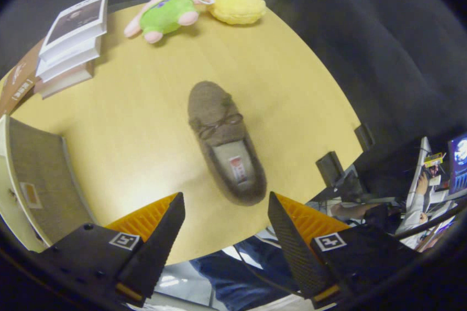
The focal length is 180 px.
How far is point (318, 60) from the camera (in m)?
0.441
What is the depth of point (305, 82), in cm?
40.1
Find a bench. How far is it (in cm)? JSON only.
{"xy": [136, 116], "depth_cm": 30.5}
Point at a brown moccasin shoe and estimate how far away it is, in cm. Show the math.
Pixel: (224, 141)
Endpoints: (202, 154), (248, 133)
Apparent size = √((248 − 202)² + (154 − 133)²) = 51 px
Real size ≈ 7.4 cm
Distance from the camera = focal length × real size ÷ apparent size = 180 × 7.4 ÷ 51 = 26.1 cm
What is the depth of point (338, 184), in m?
0.330
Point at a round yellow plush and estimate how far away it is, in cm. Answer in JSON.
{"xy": [236, 5], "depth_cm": 35.6}
